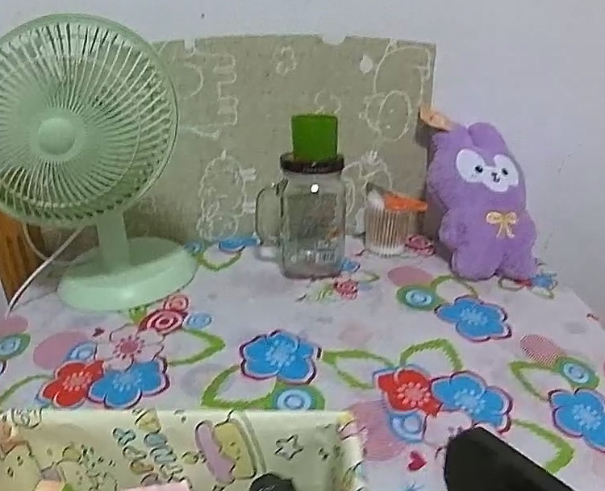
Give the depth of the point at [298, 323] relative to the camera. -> Looks like 49.4 centimetres.
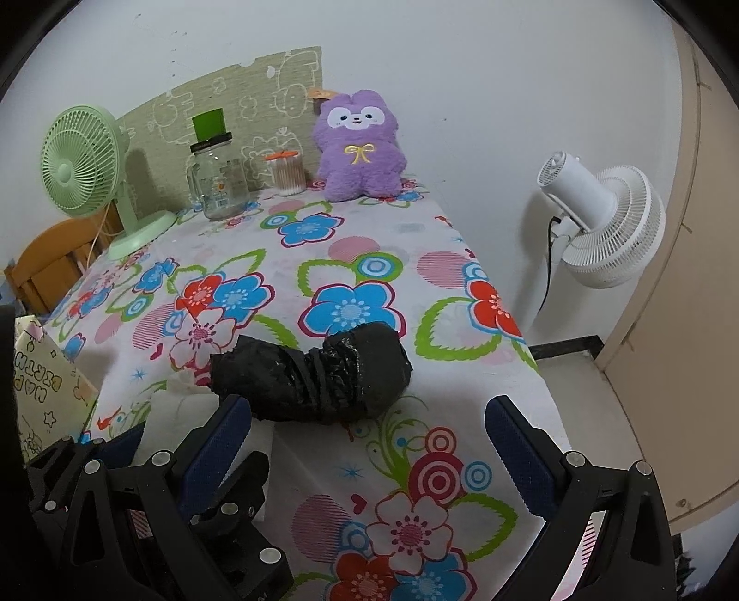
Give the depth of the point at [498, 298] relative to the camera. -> Looks like 22.4 centimetres.
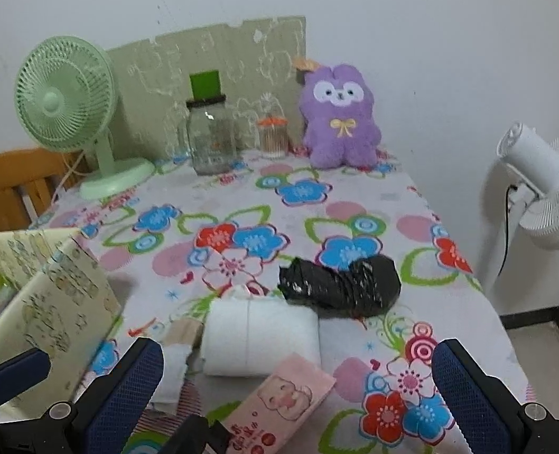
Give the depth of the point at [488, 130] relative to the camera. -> Looks like 63.2 centimetres.
